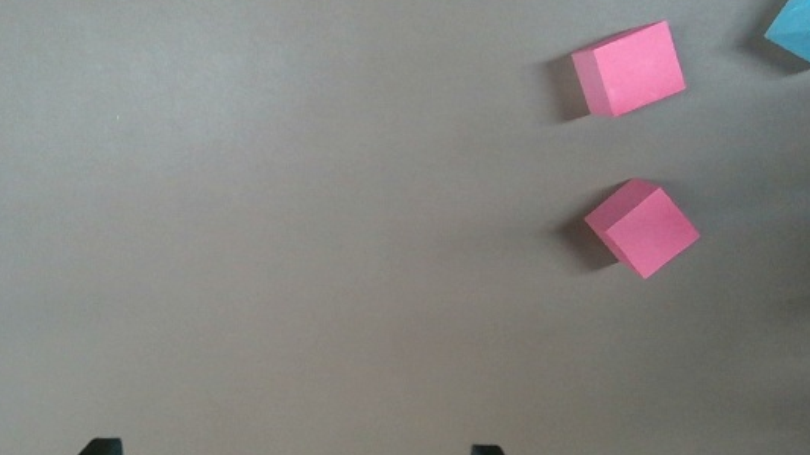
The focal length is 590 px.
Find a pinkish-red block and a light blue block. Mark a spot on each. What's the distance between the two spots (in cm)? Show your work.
Pinkish-red block: at (628, 70), depth ≈ 48.4 cm
Light blue block: at (794, 28), depth ≈ 48.8 cm
Gap in the image plane ≈ 14.6 cm
Depth gap = 48.8 − 48.4 = 0.4 cm
Straight-line distance = √(gap in the image plane² + depth gap²) = √(14.6² + 0.4²) = 14.6 cm
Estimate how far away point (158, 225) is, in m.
0.608
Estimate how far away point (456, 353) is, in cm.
62.0
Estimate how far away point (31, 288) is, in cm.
63.5
